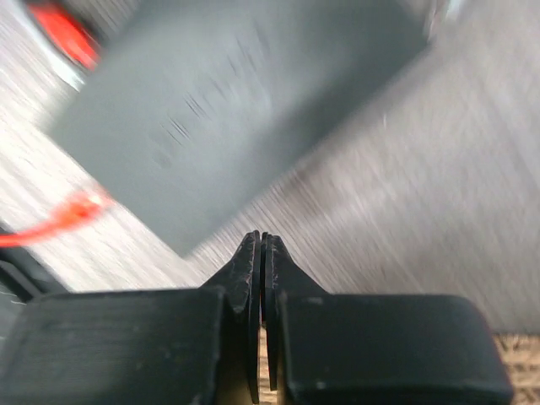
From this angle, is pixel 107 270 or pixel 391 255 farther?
pixel 107 270

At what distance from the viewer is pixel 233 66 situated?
14.7cm

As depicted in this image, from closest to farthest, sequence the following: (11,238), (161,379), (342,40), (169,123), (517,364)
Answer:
1. (161,379)
2. (342,40)
3. (169,123)
4. (517,364)
5. (11,238)

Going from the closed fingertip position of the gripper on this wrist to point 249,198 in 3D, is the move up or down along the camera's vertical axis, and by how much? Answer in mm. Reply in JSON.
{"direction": "up", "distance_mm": 20}

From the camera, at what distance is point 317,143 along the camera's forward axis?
0.154 m

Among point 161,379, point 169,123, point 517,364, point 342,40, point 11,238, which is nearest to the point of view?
point 161,379

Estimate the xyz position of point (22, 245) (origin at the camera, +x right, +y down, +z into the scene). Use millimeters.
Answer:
(-173, 30, 228)

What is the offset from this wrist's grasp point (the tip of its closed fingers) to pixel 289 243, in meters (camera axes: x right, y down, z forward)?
(0.014, 0.008, 0.055)

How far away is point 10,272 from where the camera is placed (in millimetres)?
240

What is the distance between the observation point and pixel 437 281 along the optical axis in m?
0.204

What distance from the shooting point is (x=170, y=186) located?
0.172 m

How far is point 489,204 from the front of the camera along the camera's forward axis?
0.184m

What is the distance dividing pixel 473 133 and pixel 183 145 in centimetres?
15.0

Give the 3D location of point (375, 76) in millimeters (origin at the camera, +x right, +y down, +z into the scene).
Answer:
(44, -53, 139)

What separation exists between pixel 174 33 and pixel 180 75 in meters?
0.018

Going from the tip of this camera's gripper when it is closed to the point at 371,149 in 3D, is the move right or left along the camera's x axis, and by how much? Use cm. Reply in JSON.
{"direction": "right", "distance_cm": 5.7}

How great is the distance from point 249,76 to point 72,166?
0.129 meters

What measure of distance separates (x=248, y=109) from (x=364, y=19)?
61 millimetres

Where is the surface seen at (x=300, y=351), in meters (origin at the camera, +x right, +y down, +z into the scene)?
(0.003, 0.014, 0.032)

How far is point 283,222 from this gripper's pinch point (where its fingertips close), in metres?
0.052

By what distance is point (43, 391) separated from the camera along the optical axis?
29 millimetres

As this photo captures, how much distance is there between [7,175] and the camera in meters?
0.209

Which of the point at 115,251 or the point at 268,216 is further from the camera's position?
the point at 115,251

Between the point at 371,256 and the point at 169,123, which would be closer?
the point at 169,123

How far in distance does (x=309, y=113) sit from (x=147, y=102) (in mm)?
77

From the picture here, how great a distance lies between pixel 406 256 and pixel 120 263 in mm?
187

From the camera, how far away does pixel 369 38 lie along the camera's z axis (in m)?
0.134
